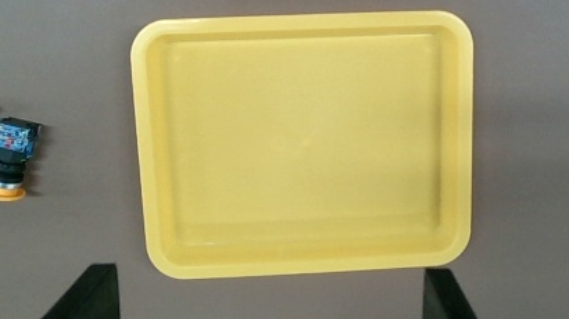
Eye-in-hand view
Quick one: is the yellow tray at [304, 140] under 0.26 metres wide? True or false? False
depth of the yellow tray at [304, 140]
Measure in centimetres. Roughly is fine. 56
